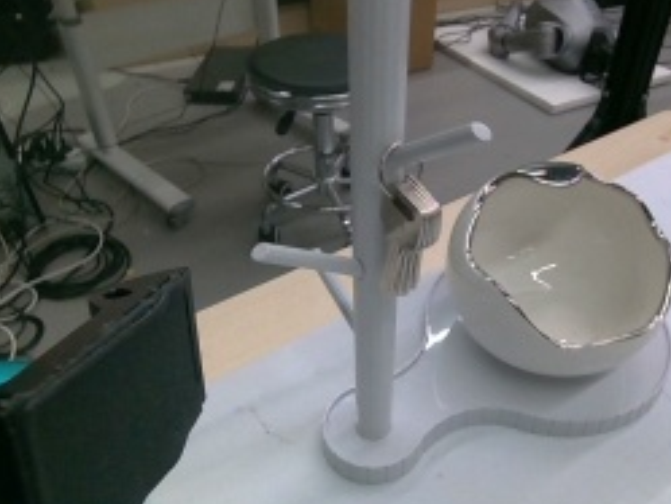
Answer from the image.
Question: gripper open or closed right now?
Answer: Can't tell, no pair of gripper jaws is clearly visible in this view.

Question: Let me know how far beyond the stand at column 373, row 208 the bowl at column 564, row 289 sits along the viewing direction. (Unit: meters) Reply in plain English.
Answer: It's 0.15 metres farther away.

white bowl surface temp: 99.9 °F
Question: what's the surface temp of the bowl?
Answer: 99.9 °F

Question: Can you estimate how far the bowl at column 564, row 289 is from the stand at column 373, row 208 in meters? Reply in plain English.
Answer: About 0.21 metres.

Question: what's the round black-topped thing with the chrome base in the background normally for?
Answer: It's a stool, used for sitting on.

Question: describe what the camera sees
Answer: A pale stand with a bunch of keys on one peg and a silver-rimmed white bowl on its base sits on a table, with a stool and cables on the floor behind.

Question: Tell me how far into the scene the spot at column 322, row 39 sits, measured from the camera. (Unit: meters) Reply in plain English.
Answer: It's roughly 1.38 metres from the lens.

